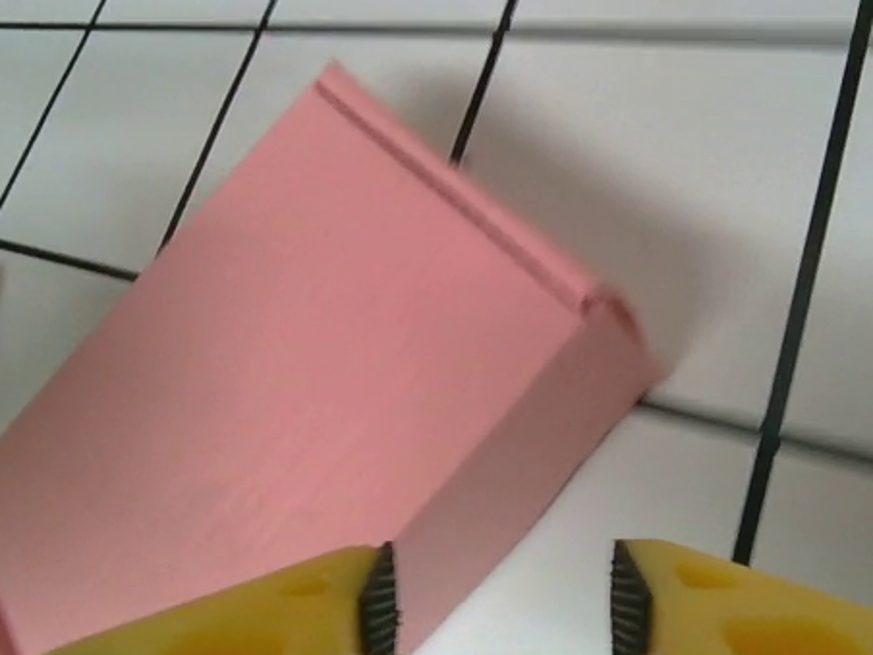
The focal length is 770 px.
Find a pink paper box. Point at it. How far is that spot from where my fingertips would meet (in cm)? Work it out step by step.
Where the fingertips would meet: pixel (503, 583), depth ≈ 9.3 cm
Pink paper box: pixel (356, 356), depth ≈ 15.9 cm
Forward = object depth - fingertip depth = 15.9 - 9.3 = 6.6 cm
Right of the fingertips ≈ -2.9 cm
Down from the fingertips ≈ -2.3 cm
Distance = sqrt(forward^2 + right^2 + down^2) = sqrt(6.6^2 + (-2.9)^2 + (-2.3)^2) = 7.6 cm
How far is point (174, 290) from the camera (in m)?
0.188
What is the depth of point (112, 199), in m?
0.276
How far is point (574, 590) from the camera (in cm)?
16.7
